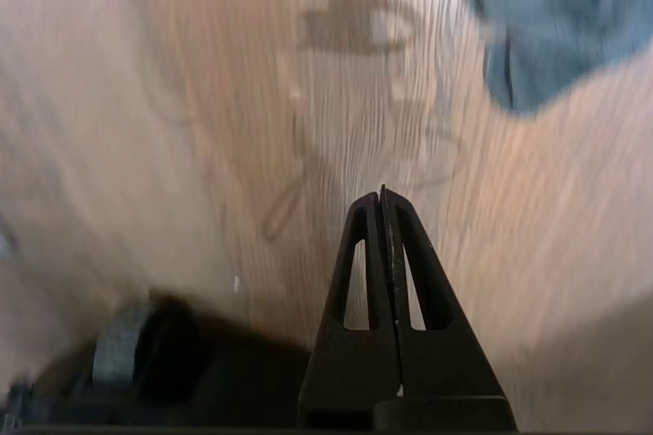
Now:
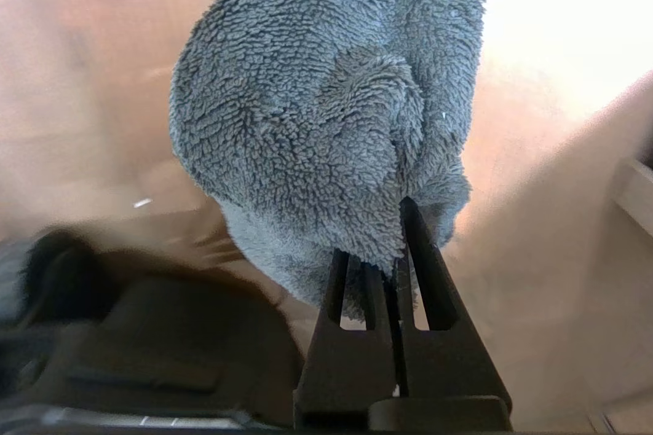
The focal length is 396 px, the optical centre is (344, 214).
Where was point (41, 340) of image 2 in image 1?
[151, 415]
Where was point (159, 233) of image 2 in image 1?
[248, 305]
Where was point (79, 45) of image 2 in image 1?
[215, 166]
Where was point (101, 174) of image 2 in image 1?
[211, 257]
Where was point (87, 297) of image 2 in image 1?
[182, 357]
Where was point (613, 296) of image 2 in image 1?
out of view
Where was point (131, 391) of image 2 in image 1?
out of view
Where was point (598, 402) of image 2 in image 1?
out of view
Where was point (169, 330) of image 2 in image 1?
[247, 404]
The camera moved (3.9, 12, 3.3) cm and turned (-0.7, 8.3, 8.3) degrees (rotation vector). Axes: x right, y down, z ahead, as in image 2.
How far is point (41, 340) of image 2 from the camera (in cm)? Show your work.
In image 1: (151, 415)
Lens distortion: small
Corrected for the turn = (151, 415) rotated by (0.7, -8.3, -8.3) degrees = (110, 457)
Shift in y = 457 - 340 = 117 px
Pixels from centre = 457 - 214 = 243 px
Depth = (focal length · move down - pixels from centre · move ahead) / shift = (396 · 12 - 243 · 3.3) / 117 = (4752 - 801.9) / 117 = 3950.1 / 117 = 33.8 cm
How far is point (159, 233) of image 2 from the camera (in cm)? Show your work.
In image 1: (248, 305)
Lens distortion: small
Corrected for the turn = (248, 305) rotated by (0.7, -8.3, -8.3) degrees = (200, 322)
Shift in y = 322 - 233 = 89 px
Pixels from centre = 322 - 214 = 108 px
Depth = (focal length · move down - pixels from centre · move ahead) / shift = (396 · 12 - 108 · 3.3) / 89 = (4752 - 356.4) / 89 = 4395.6 / 89 = 49.4 cm
